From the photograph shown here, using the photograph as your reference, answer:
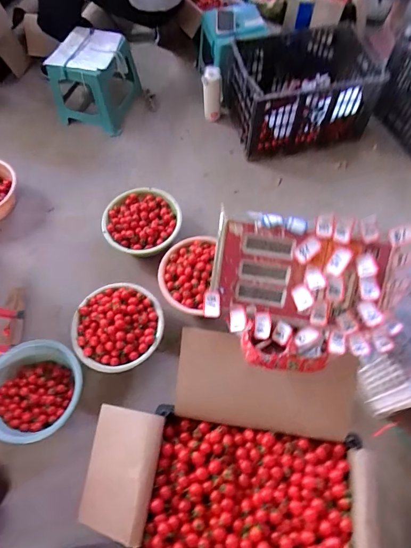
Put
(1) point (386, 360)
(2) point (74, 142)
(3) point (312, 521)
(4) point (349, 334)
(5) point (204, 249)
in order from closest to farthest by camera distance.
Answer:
1. (4) point (349, 334)
2. (3) point (312, 521)
3. (1) point (386, 360)
4. (5) point (204, 249)
5. (2) point (74, 142)

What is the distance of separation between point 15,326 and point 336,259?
991mm

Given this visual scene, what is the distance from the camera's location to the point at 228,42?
57.15 inches

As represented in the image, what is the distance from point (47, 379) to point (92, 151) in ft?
3.104

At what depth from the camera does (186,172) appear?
1.477 meters

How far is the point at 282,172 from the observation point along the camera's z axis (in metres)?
1.410

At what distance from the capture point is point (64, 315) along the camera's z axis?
1.161m

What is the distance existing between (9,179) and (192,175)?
2.228ft

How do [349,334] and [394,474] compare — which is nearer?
[349,334]

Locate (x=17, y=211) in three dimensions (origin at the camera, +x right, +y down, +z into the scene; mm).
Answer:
(-674, -224, 1315)

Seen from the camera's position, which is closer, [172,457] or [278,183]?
[172,457]

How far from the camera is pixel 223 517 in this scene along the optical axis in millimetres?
691

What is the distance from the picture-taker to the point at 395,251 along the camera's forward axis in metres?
0.479

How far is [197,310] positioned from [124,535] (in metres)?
0.558

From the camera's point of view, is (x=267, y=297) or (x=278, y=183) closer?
(x=267, y=297)

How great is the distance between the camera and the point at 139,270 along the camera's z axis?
137.7 cm

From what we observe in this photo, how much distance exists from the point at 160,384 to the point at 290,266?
0.685 m

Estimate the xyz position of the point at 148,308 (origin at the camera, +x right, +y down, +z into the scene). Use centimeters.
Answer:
(-16.4, 10.1, 106.3)

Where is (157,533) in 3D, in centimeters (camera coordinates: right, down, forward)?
(-8.8, 48.2, 68.0)

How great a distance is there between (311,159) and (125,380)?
106.7 cm

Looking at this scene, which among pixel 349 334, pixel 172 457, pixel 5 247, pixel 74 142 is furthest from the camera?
pixel 74 142

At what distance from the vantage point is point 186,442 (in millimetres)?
759

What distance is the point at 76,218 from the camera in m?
1.380
